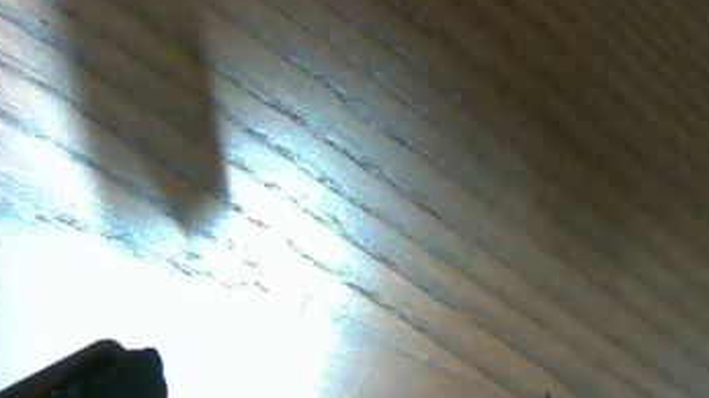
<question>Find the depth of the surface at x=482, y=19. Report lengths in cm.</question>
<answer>~10.6 cm.</answer>
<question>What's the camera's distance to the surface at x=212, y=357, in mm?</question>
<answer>~136 mm.</answer>
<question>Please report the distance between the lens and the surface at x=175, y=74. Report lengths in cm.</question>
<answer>~11.0 cm.</answer>
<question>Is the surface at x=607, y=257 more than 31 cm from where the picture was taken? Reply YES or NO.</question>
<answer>NO.</answer>
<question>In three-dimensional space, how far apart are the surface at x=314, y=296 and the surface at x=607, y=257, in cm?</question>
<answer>~5.7 cm.</answer>
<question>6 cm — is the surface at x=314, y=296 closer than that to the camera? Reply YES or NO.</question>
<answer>NO.</answer>
